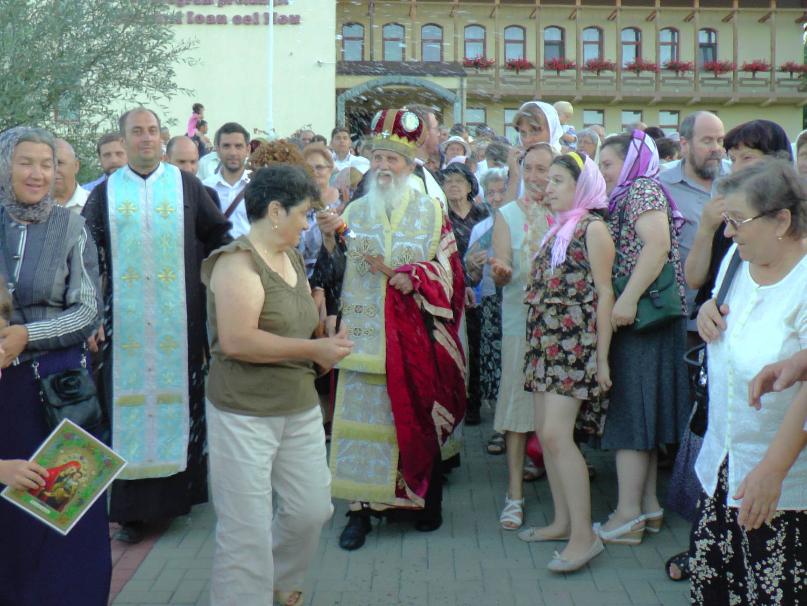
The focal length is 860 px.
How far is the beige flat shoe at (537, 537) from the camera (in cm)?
360.1
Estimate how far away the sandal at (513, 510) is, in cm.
379.4
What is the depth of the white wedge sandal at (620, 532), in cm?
356.7
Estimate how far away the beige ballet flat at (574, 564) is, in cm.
338.0
